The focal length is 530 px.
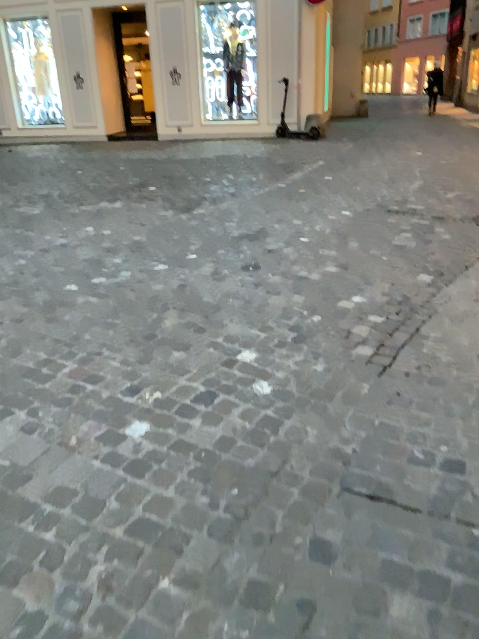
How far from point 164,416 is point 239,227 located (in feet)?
9.53

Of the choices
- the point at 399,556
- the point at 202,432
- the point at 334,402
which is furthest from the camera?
the point at 334,402

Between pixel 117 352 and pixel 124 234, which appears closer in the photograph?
pixel 117 352

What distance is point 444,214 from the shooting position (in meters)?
4.98

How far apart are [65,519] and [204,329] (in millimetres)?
1385

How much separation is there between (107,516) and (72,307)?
1836mm

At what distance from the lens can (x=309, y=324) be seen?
9.60ft

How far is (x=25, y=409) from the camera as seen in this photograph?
7.34 feet

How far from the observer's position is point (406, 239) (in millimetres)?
4328

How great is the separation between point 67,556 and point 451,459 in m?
1.29

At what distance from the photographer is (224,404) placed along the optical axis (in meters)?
2.23

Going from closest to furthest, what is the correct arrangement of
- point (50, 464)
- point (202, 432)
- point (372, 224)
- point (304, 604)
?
point (304, 604), point (50, 464), point (202, 432), point (372, 224)

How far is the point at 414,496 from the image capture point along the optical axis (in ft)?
5.58

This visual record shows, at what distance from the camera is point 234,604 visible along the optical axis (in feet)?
4.54

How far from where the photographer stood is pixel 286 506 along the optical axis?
170 cm

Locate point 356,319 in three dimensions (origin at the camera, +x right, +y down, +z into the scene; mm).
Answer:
(665, 39, 2979)

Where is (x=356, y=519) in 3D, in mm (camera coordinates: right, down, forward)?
(364, 636, 1633)

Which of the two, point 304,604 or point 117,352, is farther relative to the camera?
point 117,352

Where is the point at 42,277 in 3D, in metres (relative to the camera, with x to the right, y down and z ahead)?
(-1.43, -0.26, 3.88)

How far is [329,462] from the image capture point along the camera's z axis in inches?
74.6

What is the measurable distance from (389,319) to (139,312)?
143 centimetres

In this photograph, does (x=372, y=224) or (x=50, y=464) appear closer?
(x=50, y=464)

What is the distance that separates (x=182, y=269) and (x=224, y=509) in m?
2.33
